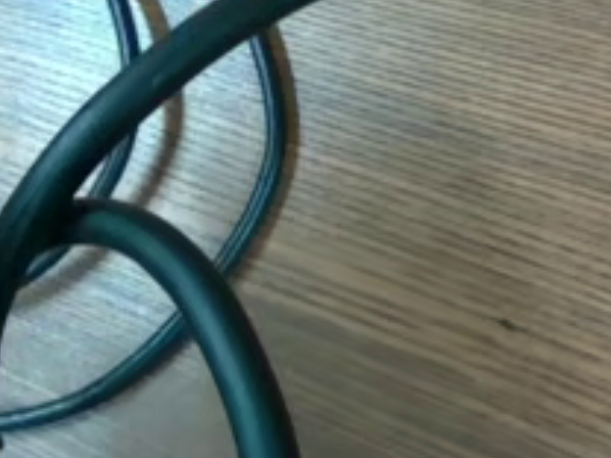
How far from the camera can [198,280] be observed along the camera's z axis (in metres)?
0.09

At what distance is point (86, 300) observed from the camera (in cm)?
26.0

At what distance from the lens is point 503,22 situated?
23.7cm

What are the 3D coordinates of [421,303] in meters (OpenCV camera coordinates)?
(0.028, 0.018, 0.233)

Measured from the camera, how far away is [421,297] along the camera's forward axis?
23.4 centimetres

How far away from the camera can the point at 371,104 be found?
244 millimetres

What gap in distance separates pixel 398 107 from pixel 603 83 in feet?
0.16

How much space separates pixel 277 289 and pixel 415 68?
0.07 metres

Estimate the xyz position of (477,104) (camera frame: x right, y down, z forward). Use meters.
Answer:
(0.042, -0.031, 0.236)

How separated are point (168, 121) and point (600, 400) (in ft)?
0.43

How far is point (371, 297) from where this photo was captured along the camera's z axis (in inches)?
9.34

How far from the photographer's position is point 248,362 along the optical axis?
0.09 metres

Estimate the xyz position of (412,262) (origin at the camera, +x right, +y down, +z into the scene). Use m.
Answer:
(0.026, 0.008, 0.235)

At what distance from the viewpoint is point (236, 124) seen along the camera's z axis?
0.25m

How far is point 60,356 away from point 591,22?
16.3cm

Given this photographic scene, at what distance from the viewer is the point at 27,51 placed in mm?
277
